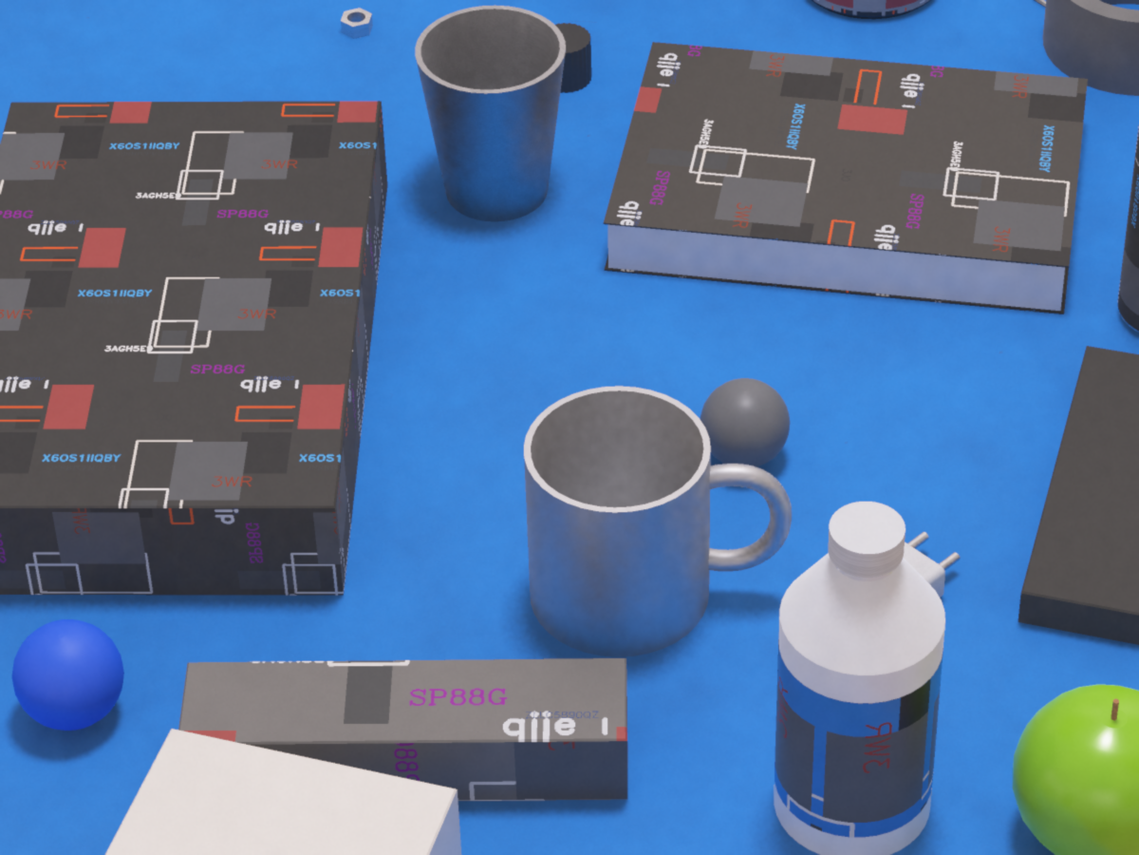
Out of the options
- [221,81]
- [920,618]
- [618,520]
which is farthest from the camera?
[221,81]

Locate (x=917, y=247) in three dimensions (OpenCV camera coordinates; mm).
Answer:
(174, -90, 1602)

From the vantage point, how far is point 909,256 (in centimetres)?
160.4

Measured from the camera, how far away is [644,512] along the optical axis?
4.534ft

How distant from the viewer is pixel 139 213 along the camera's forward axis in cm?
159.6

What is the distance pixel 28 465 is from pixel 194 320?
120mm

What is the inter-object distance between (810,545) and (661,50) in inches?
14.14

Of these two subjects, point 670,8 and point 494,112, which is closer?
point 494,112

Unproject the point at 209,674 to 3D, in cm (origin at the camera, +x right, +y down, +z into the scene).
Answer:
(-15.5, 10.6, 138.4)

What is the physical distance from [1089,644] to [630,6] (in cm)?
54.4

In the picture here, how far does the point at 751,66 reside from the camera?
1.720 meters

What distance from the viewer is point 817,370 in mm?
1582

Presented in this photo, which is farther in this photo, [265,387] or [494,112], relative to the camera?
[494,112]

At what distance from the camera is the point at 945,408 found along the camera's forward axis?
155.9 centimetres

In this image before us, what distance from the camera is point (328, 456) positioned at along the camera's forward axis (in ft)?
4.788

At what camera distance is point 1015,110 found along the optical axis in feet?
5.528

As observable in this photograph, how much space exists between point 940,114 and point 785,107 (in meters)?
0.081
